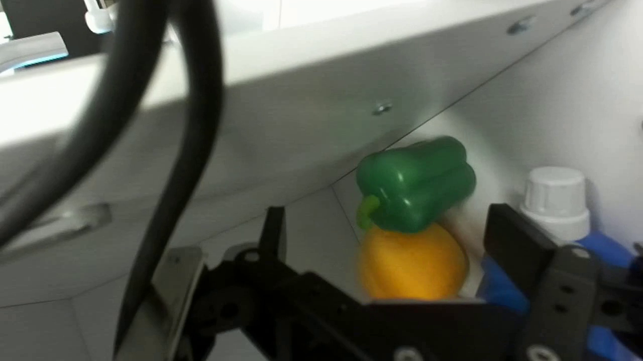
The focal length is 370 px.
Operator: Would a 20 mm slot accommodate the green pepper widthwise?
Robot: no
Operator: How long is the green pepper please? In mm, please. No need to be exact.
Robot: approximately 63 mm
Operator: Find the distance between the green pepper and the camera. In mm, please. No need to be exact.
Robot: approximately 177 mm
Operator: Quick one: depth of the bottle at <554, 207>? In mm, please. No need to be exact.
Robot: approximately 145 mm
